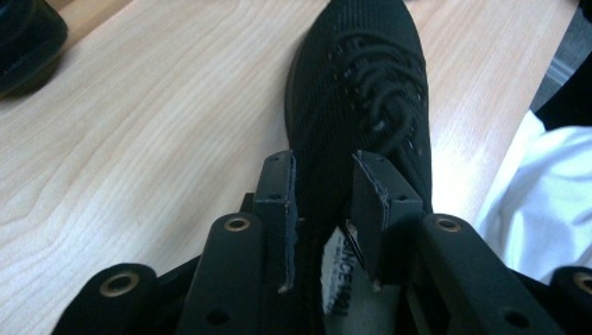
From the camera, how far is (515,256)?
240 millimetres

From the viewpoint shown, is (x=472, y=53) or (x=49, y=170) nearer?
(x=49, y=170)

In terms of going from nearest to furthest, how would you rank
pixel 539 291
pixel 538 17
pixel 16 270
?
1. pixel 539 291
2. pixel 16 270
3. pixel 538 17

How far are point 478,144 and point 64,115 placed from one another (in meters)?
0.312

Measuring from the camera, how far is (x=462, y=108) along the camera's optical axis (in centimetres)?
25.5

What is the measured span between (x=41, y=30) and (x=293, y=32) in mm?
175

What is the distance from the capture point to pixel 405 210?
7.7 centimetres

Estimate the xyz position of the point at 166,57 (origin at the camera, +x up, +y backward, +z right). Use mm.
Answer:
(85, -234, -100)

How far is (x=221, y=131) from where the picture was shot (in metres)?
0.220

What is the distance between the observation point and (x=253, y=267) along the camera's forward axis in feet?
0.197

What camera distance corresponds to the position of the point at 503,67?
27.6 cm

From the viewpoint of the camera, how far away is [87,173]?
0.199 metres

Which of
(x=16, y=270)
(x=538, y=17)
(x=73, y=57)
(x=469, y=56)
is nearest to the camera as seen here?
(x=16, y=270)

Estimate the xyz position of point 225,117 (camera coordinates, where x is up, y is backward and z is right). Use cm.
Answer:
(3.7, -22.4, -5.2)

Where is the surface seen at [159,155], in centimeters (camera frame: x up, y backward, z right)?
(0.8, -20.9, -9.4)

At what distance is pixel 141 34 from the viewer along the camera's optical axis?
23.8 cm

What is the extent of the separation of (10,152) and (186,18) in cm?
15.7

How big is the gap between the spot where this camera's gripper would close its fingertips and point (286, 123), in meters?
0.118

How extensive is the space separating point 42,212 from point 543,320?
24.3 cm

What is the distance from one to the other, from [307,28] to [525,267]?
10.37 inches

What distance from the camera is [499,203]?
0.268 metres

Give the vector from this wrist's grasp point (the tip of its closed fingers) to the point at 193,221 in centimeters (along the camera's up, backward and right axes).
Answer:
(-2.7, -8.4, -7.7)

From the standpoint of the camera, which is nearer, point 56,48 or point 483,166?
point 56,48

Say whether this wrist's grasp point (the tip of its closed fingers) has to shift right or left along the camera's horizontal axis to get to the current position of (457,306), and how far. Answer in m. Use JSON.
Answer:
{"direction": "right", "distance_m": 0.020}

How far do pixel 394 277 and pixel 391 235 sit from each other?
0.042 feet

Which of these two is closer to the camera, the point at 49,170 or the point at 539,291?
the point at 539,291

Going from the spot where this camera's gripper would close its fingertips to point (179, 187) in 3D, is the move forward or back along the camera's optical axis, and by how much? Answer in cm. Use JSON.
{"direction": "forward", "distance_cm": 9.0}
